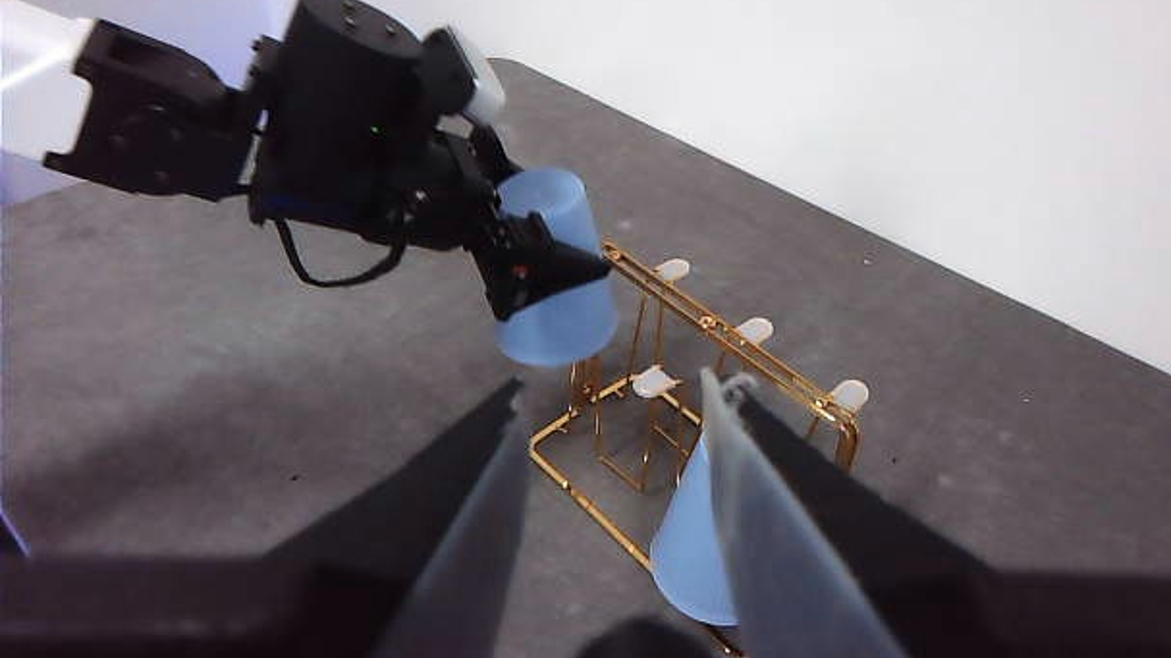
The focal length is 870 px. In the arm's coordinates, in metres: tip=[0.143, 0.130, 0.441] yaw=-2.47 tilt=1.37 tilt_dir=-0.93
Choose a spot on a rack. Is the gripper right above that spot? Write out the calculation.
Rack: pixel (772, 371)
Spot straight below the gripper: below the image
Gap right in the image ≈ 0.126 m
Gap up in the image ≈ 0.319 m
Image right, in the arm's axes = (cos(yaw), sin(yaw)) = (cos(-2.47), sin(-2.47)) = (-0.783, -0.622)
Image up, in the arm's axes = (-sin(yaw), cos(yaw)) = (0.622, -0.783)
Move = gap right × image right + gap up × image up = 0.126 × (-0.783, -0.622) + 0.319 × (0.622, -0.783) = (0.100, -0.328) m
New position = tip + move = (0.143, 0.130) + (0.100, -0.328) = (0.243, -0.198) m
Distance to move = √(0.100² + (-0.328)²) = 0.343 m
Lined up (within 0.02 m)? 0.343 ≥ 0.02, so no
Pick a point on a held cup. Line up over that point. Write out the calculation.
Held cup: pixel (566, 300)
Spot straight below the gripper: below the image
Gap right in the image ≈ -0.009 m
Gap up in the image ≈ 0.306 m
Image right, in the arm's axes = (cos(yaw), sin(yaw)) = (cos(-2.47), sin(-2.47)) = (-0.783, -0.622)
Image up, in the arm's axes = (-sin(yaw), cos(yaw)) = (0.622, -0.783)
Move = gap right × image right + gap up × image up = -0.009 × (-0.783, -0.622) + 0.306 × (0.622, -0.783) = (0.197, -0.234) m
New position = tip + move = (0.143, 0.130) + (0.197, -0.234) = (0.340, -0.104) m
Distance to move = √(0.197² + (-0.234)²) = 0.306 m
Lined up to begin with (within 0.02 m)? 0.306 ≥ 0.02, so no
